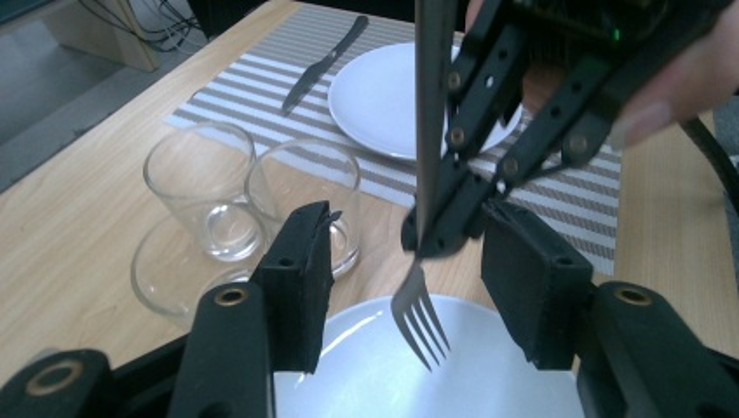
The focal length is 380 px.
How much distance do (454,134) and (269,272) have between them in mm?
101

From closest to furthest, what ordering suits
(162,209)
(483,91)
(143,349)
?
(483,91)
(143,349)
(162,209)

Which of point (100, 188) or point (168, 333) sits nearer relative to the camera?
point (168, 333)

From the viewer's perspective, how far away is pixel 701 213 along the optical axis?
0.317m

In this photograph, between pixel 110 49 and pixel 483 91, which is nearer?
pixel 483 91

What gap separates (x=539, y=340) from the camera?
0.243ft

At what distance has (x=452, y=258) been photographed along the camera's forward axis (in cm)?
29.4

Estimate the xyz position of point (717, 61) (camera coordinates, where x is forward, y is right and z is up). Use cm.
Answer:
(11.3, 10.4, 4.4)

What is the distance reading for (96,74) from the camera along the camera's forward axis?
1.523m

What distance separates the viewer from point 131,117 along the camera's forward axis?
0.413 meters

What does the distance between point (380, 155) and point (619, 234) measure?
0.214 m

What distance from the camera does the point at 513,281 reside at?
0.273ft

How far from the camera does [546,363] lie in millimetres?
76

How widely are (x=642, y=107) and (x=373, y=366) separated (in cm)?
19.6

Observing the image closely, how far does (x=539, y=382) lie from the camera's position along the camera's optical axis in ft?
0.730

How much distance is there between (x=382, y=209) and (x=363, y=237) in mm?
33

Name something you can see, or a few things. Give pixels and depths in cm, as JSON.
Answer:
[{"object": "metal fork", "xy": [422, 296], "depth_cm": 18.6}]

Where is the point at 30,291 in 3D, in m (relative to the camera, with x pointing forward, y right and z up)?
(0.285, -0.258, -0.064)
